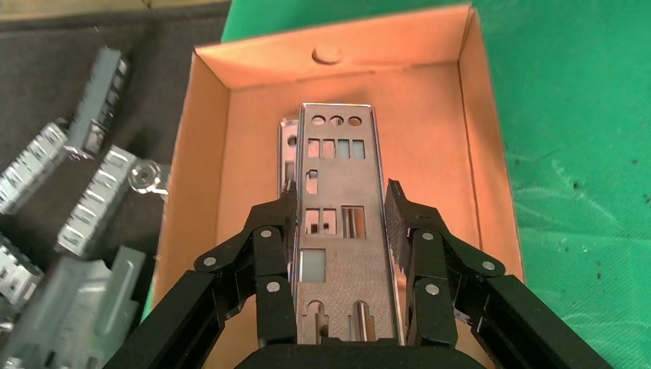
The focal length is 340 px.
what is distance between the cardboard box located at column 475, row 114 and pixel column 450, row 56
Answer:
Roughly 2.2in.
what is distance between pixel column 162, row 121 and pixel column 468, row 172
Answer:
Roughly 13.3in.
what is distance between pixel column 397, row 161 and pixel column 589, row 61
Answer:
Roughly 5.7in.
what is distance between pixel column 173, row 120 and pixel column 249, row 88
Answer:
Roughly 5.7in.
i need the depth for pixel column 589, row 61
Answer:
Roughly 8.8in.
